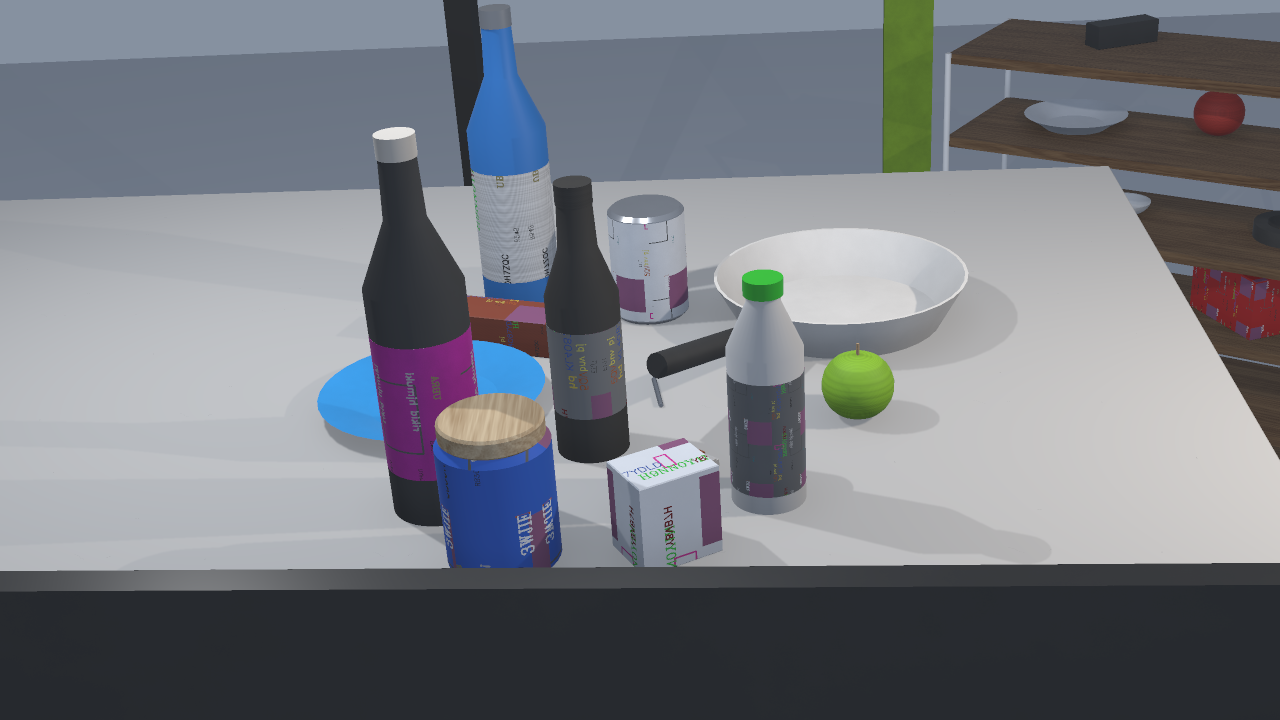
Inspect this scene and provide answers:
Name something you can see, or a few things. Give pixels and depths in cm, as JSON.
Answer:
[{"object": "jar", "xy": [497, 483], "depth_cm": 108.1}, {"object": "pan", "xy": [838, 292], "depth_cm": 155.7}]

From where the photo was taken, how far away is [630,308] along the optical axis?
1518 mm

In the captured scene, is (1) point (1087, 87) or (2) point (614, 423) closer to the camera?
(2) point (614, 423)

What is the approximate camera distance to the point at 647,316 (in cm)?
151.6

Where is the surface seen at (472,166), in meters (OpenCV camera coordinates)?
(-0.161, -0.185, 1.507)

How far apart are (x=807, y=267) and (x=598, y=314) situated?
425mm

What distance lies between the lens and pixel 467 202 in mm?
1881

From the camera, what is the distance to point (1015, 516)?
3.831ft

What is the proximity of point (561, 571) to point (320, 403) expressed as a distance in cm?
59.7

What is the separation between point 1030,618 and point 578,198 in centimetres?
53.3

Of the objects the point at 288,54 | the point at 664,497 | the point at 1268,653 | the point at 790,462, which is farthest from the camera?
the point at 288,54

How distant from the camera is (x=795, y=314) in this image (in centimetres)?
151.5

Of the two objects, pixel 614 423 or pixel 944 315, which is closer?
pixel 614 423

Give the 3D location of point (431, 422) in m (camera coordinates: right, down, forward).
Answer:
(-0.155, 0.046, 1.168)

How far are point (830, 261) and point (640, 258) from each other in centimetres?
22.1

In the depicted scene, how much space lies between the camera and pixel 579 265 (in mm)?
1219

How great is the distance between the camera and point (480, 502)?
108.8cm

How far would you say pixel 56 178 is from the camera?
15.316 ft
